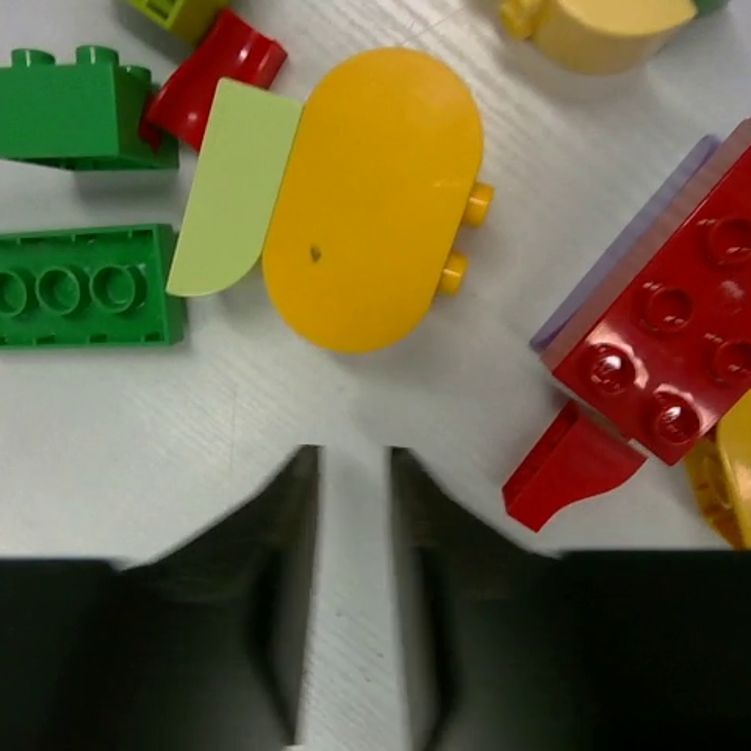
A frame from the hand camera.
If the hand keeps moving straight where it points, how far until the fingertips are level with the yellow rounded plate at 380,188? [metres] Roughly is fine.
0.03
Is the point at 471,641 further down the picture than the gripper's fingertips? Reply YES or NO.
YES.
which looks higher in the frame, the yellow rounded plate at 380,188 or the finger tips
The yellow rounded plate at 380,188.
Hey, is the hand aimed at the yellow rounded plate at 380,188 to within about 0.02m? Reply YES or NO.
NO.
